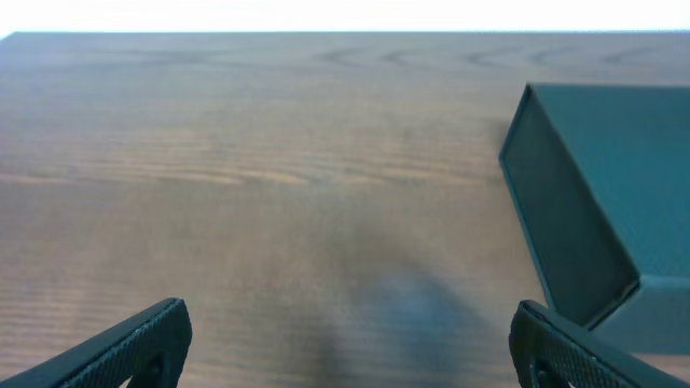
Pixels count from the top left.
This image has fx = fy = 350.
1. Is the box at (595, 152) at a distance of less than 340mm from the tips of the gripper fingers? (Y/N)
Y.
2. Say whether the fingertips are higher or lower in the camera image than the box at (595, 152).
Lower.
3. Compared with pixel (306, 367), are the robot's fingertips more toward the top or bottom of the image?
Top.
